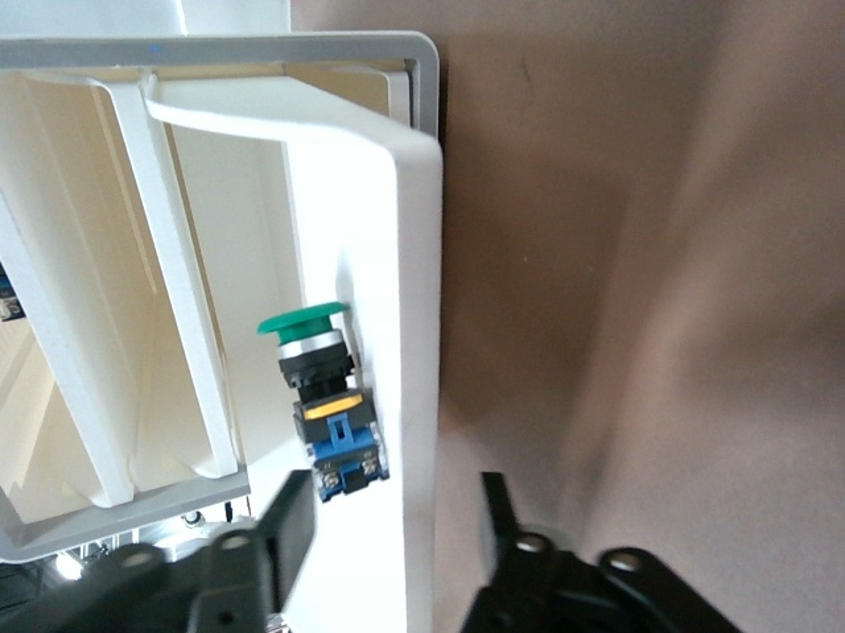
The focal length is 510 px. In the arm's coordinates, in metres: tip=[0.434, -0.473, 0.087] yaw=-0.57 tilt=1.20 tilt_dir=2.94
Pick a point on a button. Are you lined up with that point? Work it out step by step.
Button: at (324, 383)
Where the gripper would land if it went straight down: (414, 509)
Offset right in the picture ≈ -0.069 m
Offset up in the picture ≈ 0.013 m
Picture right, in the arm's axes = (cos(yaw), sin(yaw)) = (cos(-0.57), sin(-0.57)) = (0.842, -0.540)
Picture up, in the arm's axes = (-sin(yaw), cos(yaw)) = (0.540, 0.842)
Move = offset right · picture right + offset up · picture up = -0.069 · (0.842, -0.540) + 0.013 · (0.540, 0.842) = (-0.051, 0.048) m
Target = tip + move = (0.434, -0.473) + (-0.051, 0.048) = (0.383, -0.425) m
Length of the move = √((-0.051)² + 0.048²) = 0.070 m
Lined up (within 0.02 m)? 0.070 ≥ 0.02, so no
